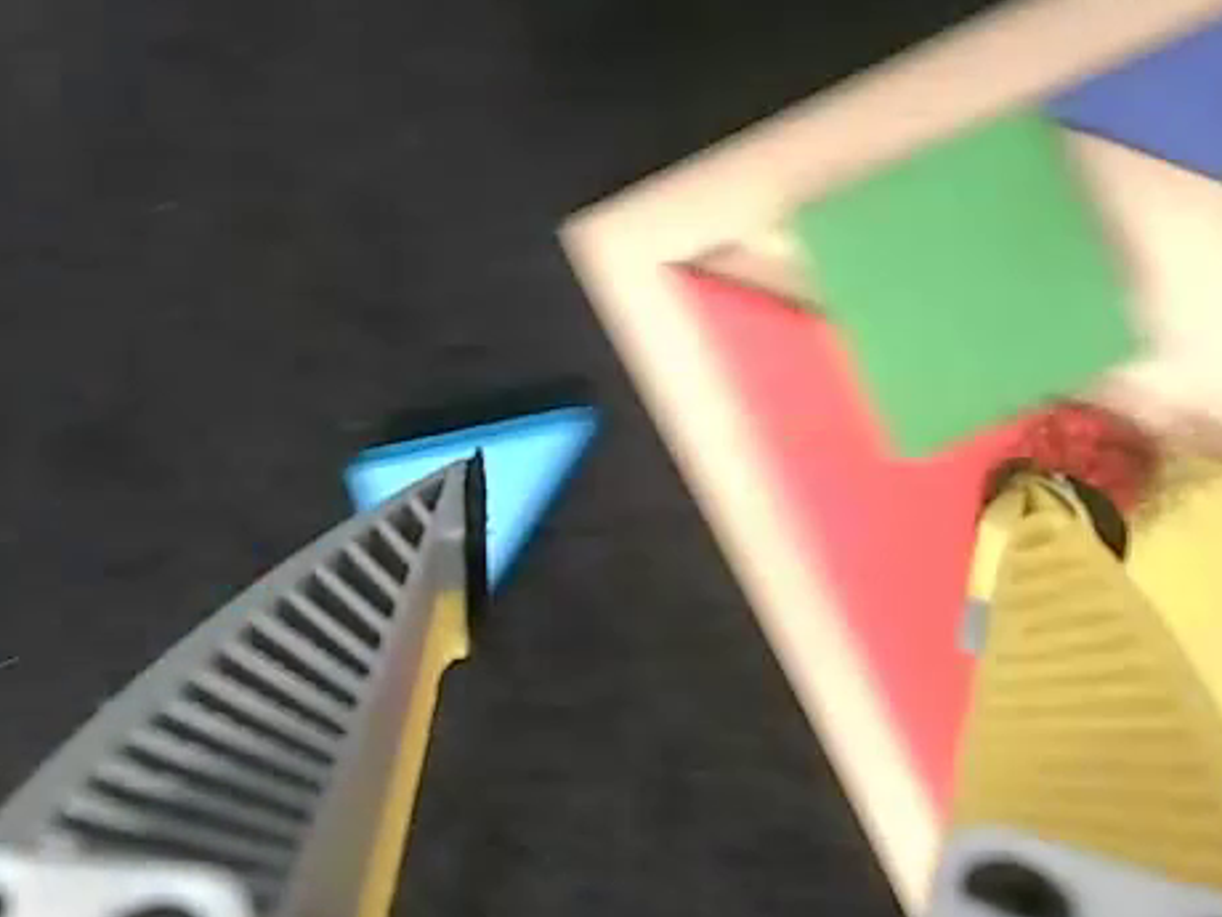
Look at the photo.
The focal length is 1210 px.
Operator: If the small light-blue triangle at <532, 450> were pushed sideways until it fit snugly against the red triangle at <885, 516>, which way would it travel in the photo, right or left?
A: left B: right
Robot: B: right
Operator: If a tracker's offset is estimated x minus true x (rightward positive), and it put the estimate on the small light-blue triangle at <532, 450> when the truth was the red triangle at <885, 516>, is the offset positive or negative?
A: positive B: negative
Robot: B: negative
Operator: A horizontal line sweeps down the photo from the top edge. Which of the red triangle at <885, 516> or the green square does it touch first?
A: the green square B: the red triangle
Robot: A: the green square
